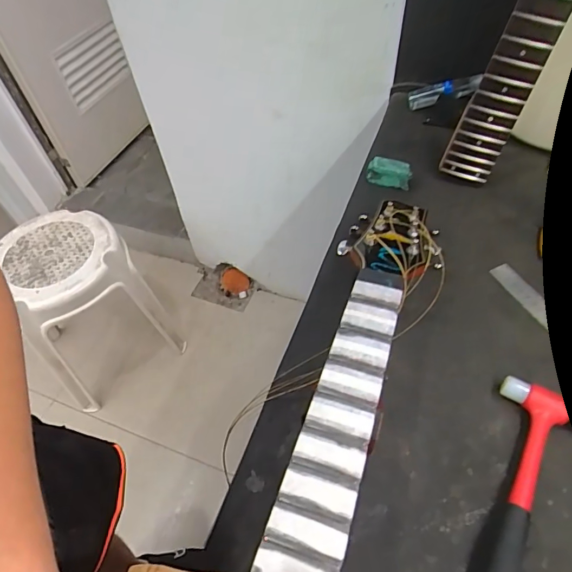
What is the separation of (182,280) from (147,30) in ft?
2.631

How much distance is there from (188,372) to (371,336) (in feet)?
3.434

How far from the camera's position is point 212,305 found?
4.803 feet

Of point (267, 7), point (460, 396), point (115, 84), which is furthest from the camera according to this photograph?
point (115, 84)

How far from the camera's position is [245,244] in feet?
4.555

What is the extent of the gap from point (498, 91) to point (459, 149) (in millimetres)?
84

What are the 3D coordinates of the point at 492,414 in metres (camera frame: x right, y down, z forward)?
(0.206, 0.127, 0.420)

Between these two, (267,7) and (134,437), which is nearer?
(267,7)

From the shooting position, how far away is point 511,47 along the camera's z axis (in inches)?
18.85

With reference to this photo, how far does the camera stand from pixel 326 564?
10.18 inches

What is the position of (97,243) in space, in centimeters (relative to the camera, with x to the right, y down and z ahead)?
(-47.0, -10.6, 105.3)

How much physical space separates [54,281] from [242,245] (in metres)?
0.583

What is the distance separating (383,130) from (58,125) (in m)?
1.422

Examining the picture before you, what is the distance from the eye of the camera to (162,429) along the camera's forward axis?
3.992 ft

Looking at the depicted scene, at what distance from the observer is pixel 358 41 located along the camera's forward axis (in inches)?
30.24

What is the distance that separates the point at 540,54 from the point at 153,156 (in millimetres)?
1570

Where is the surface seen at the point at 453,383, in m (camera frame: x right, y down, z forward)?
(0.174, 0.101, 0.439)

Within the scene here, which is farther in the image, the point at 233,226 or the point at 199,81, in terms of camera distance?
the point at 233,226

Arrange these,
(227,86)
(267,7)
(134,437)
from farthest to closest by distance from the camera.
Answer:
(134,437), (227,86), (267,7)

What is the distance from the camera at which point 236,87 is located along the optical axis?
988mm

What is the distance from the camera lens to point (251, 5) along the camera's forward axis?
0.753 m

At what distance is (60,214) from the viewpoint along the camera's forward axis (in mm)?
1129
